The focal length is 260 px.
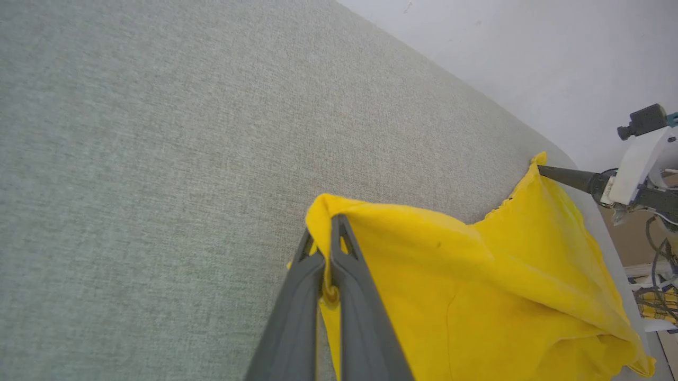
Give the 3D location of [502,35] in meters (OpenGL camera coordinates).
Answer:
(0.305, 0.273, -0.473)

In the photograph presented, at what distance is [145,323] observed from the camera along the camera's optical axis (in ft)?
0.35

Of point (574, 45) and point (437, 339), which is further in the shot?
point (574, 45)

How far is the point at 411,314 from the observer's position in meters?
0.16

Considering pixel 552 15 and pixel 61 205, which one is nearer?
pixel 61 205

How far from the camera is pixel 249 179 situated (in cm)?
14.9

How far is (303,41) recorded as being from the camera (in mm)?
225

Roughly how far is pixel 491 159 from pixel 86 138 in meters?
0.35

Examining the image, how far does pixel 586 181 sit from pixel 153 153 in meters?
0.43

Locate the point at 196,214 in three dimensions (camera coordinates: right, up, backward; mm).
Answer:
(-70, -15, -130)

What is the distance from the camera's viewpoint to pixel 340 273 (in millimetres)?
74

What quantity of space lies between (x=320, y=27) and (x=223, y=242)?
0.22 meters

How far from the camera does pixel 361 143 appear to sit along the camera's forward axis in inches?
7.92

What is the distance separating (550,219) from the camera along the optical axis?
1.029 feet

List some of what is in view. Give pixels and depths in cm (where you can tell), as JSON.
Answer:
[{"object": "white wall", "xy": [529, 42], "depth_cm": 48.0}, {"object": "garment", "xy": [476, 285]}]

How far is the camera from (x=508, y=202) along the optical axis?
0.27 meters

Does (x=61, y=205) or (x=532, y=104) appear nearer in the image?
(x=61, y=205)

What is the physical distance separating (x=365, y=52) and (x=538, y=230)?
27.3 cm
